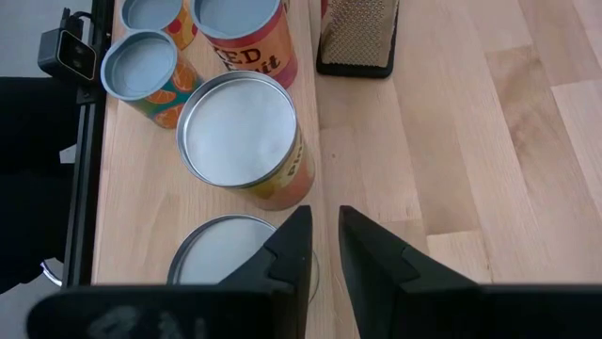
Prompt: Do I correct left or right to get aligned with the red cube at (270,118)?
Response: red cube not found

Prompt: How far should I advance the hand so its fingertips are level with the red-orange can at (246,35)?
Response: 4.7 in

